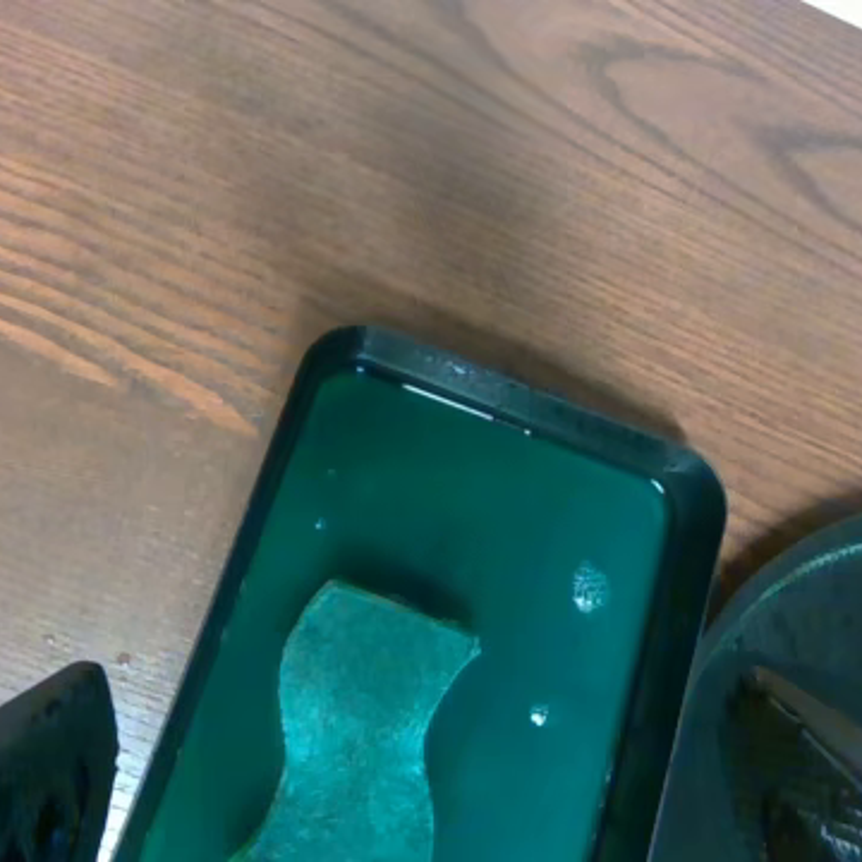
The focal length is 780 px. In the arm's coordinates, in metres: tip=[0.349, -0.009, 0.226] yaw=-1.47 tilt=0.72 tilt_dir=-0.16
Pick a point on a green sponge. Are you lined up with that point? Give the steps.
Green sponge: at (374, 659)
Spot straight below the gripper: (293, 646)
Offset right in the picture ≈ 0.031 m
Offset up in the picture ≈ -0.004 m
Picture right, in the arm's axes = (cos(yaw), sin(yaw)) = (cos(-1.47), sin(-1.47)) = (0.101, -0.995)
Picture up, in the arm's axes = (-sin(yaw), cos(yaw)) = (0.995, 0.101)
Move = offset right · picture right + offset up · picture up = 0.031 · (0.101, -0.995) + (-0.004) · (0.995, 0.101) = (-0.001, -0.031) m
Goal = tip + move = (0.349, -0.009) + (-0.001, -0.031) = (0.348, -0.040) m
Length of the move = √((-0.001)² + (-0.031)²) = 0.031 m
Lined up (within 0.02 m)? 0.031 ≥ 0.02, so no
